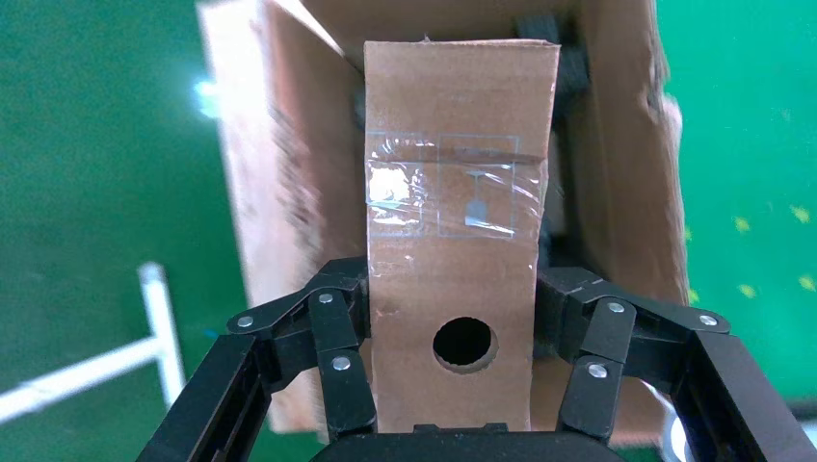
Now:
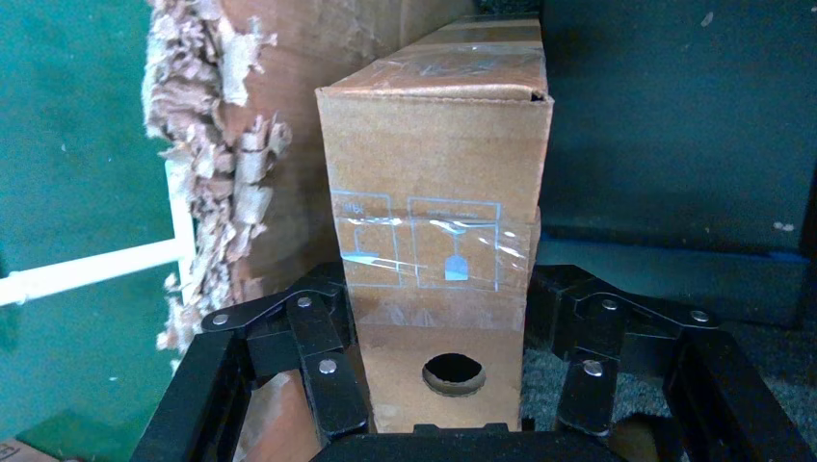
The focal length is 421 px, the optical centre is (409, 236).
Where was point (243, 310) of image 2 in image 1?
on the gripper
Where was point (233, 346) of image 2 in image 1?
on the gripper
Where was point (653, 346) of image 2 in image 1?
on the gripper
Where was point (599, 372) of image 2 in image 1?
on the gripper
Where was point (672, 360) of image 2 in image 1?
on the gripper
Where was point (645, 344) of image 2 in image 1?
on the gripper
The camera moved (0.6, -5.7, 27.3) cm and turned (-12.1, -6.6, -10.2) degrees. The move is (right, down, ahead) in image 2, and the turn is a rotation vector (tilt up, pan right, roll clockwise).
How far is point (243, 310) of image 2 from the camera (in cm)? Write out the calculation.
In image 1: it moves with the camera, so can't triangulate
Estimated depth ≈ 11.8 cm
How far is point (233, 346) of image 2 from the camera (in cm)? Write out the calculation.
In image 1: it moves with the camera, so can't triangulate
Estimated depth ≈ 10.6 cm
